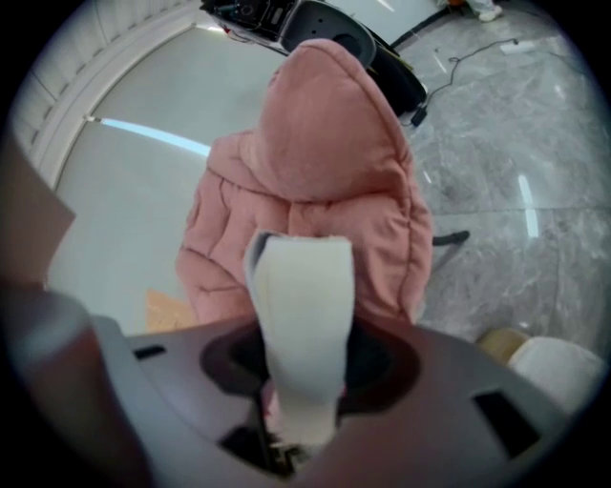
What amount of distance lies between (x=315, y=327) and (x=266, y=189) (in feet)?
1.422

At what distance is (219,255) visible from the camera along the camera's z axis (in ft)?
1.716

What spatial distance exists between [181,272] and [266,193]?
1.654ft

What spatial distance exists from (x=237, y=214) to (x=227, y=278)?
24.6 centimetres

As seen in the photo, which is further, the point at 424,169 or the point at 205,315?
the point at 424,169

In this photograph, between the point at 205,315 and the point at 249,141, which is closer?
the point at 249,141

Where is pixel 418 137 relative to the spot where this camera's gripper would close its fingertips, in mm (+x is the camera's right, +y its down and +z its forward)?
(565, -575, 423)

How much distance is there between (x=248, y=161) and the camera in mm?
336

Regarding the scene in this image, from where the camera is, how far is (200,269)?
0.493 meters

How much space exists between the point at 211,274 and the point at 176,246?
54.0cm

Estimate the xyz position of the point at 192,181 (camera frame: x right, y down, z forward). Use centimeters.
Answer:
(-76.0, -38.3, 74.9)

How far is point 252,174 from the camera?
15.96 inches

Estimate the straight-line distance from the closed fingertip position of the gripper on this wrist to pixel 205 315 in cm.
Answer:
45.7

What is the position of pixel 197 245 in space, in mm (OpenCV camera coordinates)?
(-479, 23, 526)

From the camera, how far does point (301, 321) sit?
0.231ft

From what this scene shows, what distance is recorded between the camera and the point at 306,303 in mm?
71

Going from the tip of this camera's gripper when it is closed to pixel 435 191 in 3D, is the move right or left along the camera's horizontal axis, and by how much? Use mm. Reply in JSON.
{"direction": "right", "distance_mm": 505}

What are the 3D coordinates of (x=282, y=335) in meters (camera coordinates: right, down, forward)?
(-0.015, 0.053, 0.070)

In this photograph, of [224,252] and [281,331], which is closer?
[281,331]

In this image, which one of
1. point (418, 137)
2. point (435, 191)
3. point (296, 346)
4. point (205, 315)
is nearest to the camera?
point (296, 346)

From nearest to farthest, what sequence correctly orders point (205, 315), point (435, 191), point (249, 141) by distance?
point (249, 141), point (205, 315), point (435, 191)

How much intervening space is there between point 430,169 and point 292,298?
2.437 feet

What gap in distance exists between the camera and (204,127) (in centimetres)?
73.0

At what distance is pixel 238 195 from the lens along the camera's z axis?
0.495 meters

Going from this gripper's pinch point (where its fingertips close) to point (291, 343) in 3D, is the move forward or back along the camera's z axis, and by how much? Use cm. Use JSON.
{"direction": "back", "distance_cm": 3.7}

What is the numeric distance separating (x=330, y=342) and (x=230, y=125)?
1.304 meters

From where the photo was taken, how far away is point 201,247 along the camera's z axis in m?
0.526
